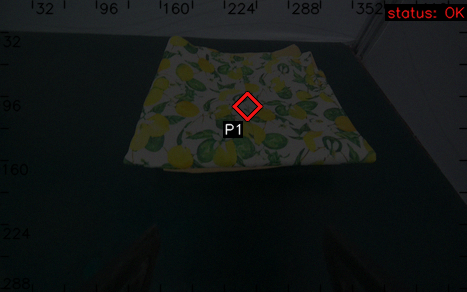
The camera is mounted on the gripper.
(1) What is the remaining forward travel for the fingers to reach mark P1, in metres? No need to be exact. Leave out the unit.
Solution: 0.13
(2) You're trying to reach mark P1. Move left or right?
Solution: right
